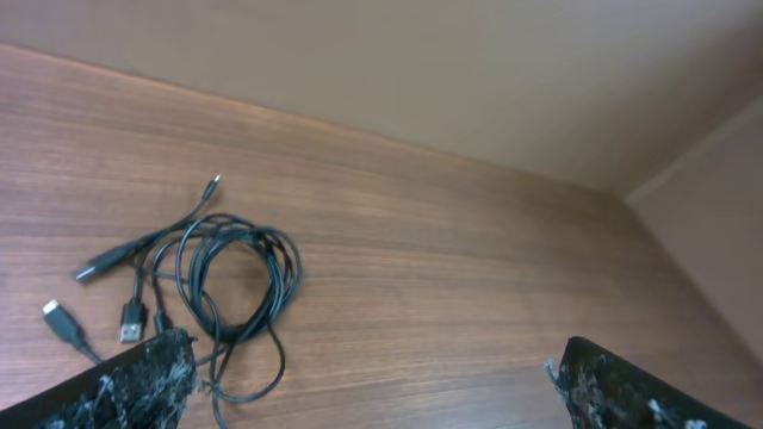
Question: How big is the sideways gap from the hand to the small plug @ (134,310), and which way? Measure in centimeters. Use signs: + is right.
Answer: -19

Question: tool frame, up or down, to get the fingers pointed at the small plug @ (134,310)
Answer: down

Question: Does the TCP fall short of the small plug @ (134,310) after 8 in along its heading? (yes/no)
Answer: No.

